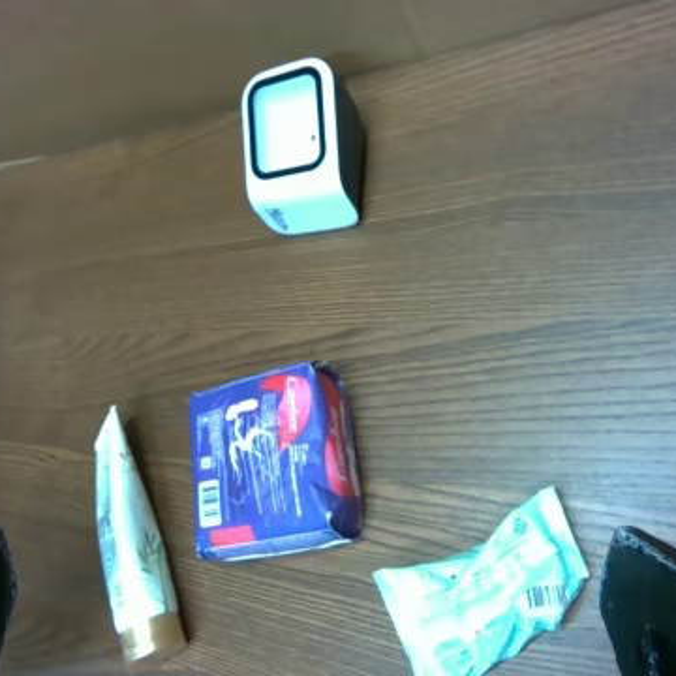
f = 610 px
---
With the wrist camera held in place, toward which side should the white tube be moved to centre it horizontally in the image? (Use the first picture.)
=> right
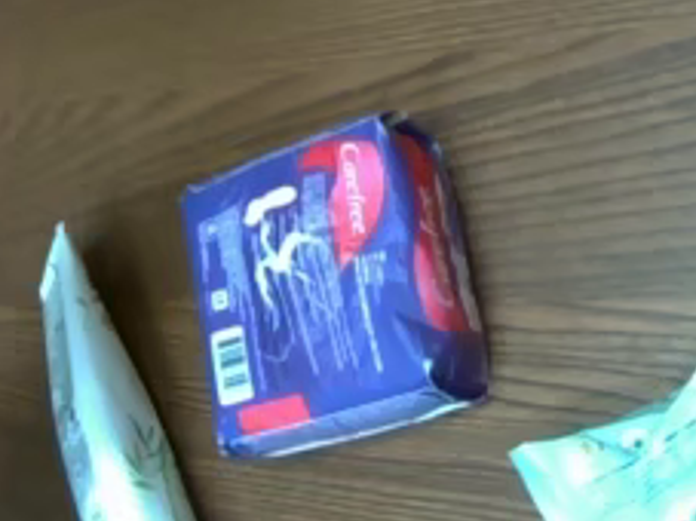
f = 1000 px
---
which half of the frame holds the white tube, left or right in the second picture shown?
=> left
